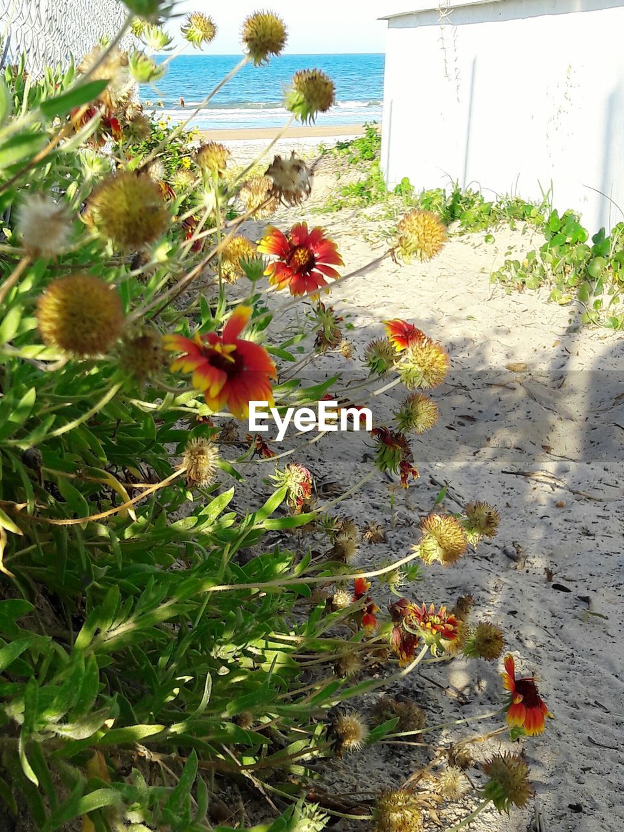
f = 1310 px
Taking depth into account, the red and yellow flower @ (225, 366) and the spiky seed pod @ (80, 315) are 8.6 cm apart.
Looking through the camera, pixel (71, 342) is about 44.0 cm away.
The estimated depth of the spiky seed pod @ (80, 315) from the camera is 44.2 cm.
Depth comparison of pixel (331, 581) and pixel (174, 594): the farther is pixel (331, 581).
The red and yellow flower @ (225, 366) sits 51.4 cm from the camera.
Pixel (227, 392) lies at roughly 51.1 cm from the camera.
